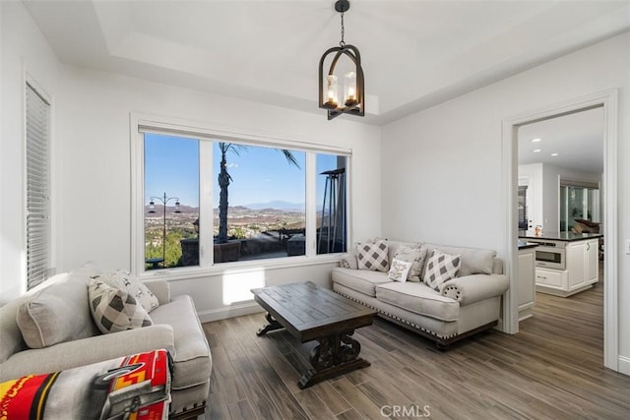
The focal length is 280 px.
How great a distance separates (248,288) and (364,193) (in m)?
2.41

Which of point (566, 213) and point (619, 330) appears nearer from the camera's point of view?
point (619, 330)

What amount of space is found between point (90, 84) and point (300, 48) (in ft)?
7.28

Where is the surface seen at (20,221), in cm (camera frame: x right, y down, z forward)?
(-197, 8, 186)

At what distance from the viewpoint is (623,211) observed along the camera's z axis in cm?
231

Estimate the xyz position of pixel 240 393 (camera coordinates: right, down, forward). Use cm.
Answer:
(-56, 138, 208)

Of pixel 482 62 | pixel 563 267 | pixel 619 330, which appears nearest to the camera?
pixel 619 330

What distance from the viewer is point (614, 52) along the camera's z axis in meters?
2.36

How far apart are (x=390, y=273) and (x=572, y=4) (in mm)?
2996

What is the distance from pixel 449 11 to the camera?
2.43 meters

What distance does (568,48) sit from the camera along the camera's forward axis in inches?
99.7

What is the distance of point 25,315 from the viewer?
1.35 meters

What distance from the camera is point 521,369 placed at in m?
2.37

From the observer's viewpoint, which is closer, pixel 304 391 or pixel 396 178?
pixel 304 391

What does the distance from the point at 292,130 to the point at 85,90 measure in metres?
2.35

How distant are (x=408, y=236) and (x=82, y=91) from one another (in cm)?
445

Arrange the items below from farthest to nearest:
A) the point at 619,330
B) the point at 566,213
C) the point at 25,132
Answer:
1. the point at 566,213
2. the point at 619,330
3. the point at 25,132

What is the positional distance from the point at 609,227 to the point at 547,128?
2.98 meters

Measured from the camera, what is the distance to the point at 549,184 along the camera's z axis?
755 cm

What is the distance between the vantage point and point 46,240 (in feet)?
8.07

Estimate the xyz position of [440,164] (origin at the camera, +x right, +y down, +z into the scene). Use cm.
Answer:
(175, -63, 387)

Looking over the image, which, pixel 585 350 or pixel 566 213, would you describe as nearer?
pixel 585 350

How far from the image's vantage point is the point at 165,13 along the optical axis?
8.07ft
